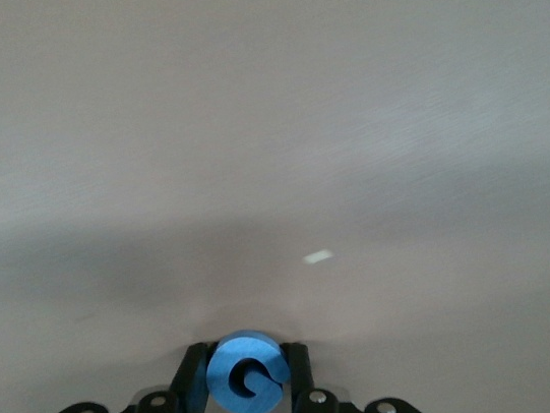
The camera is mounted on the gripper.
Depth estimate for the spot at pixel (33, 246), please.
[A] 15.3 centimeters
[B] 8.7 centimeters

A

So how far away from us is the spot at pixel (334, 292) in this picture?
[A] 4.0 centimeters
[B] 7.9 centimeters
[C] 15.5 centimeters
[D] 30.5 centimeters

C

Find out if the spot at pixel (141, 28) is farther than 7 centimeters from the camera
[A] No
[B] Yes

B

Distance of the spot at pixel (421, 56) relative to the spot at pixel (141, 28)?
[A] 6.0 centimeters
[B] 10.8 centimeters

B

